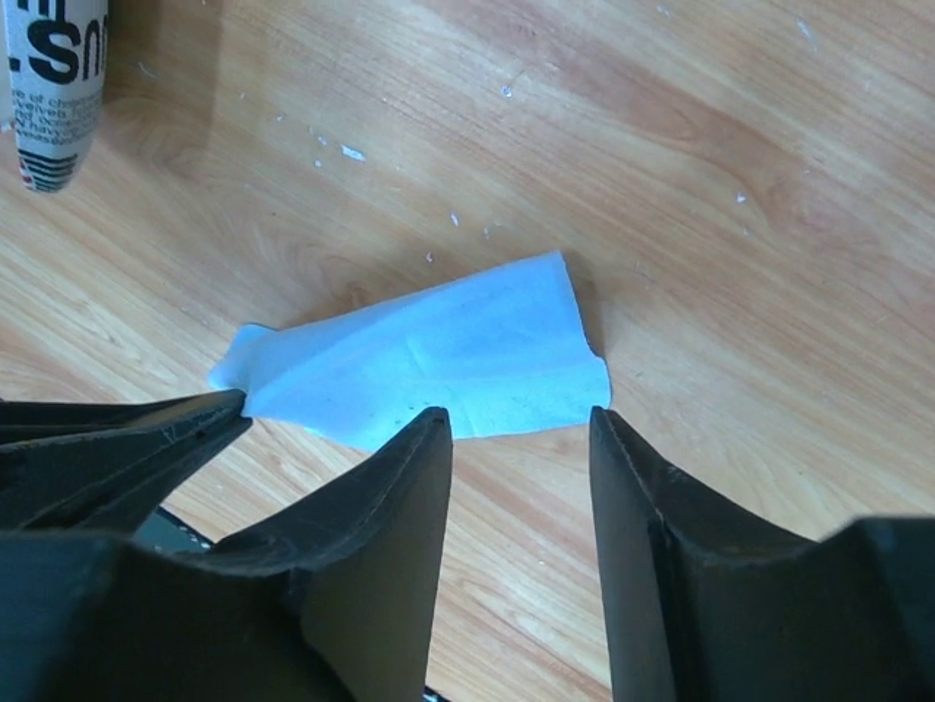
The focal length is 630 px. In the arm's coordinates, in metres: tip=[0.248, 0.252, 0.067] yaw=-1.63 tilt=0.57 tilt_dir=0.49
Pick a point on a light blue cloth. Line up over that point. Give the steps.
Light blue cloth: at (472, 347)
Where the gripper would land: (553, 344)
Gap right in the image ~ -0.026 m
Gap up in the image ~ -0.003 m
Image right, in the arm's axes = (cos(yaw), sin(yaw)) = (cos(-1.63), sin(-1.63)) = (-0.059, -0.998)
Image up, in the arm's axes = (-sin(yaw), cos(yaw)) = (0.998, -0.059)
Move = gap right * image right + gap up * image up = -0.026 * (-0.059, -0.998) + (-0.003) * (0.998, -0.059) = (-0.001, 0.026) m
Goal = tip + move = (0.248, 0.252) + (-0.001, 0.026) = (0.247, 0.278) m
Distance to move = sqrt((-0.001)**2 + 0.026**2) = 0.026 m
Lined up to begin with (within 0.02 m)? 0.026 >= 0.02, so no
